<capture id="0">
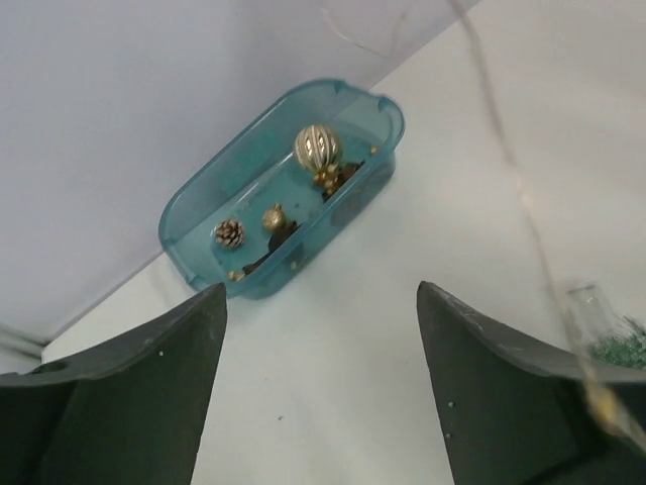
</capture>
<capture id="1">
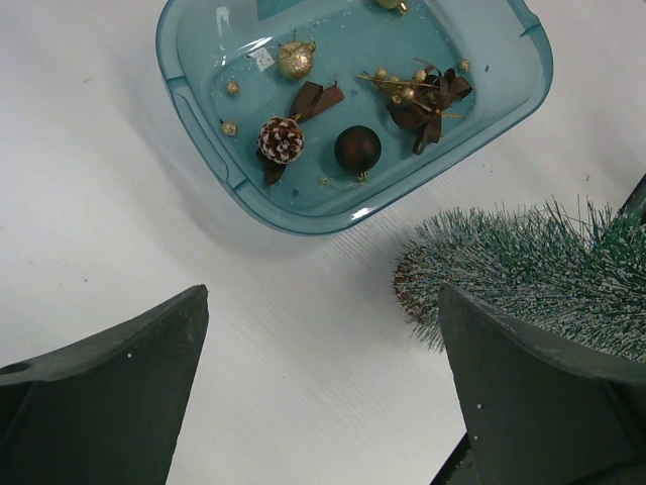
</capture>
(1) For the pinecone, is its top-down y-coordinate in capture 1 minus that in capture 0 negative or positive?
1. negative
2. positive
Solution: 1
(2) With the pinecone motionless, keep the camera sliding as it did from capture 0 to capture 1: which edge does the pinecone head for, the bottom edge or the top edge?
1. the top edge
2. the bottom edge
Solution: 1
